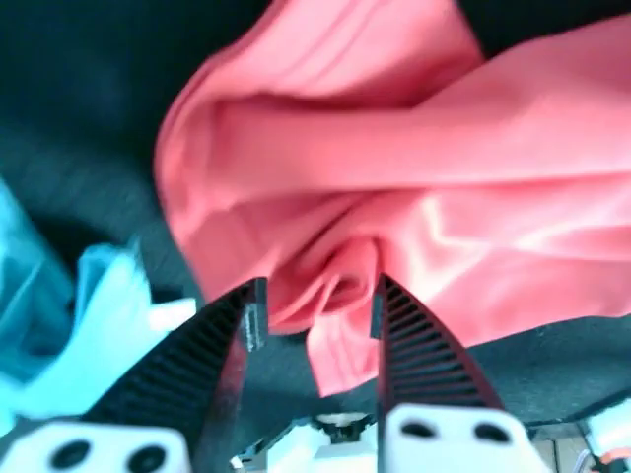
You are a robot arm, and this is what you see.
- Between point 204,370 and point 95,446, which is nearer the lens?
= point 95,446
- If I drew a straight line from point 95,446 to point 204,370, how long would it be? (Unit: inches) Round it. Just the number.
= 1
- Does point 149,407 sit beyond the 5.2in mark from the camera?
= No
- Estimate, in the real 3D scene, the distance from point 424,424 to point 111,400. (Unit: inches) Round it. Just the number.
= 2
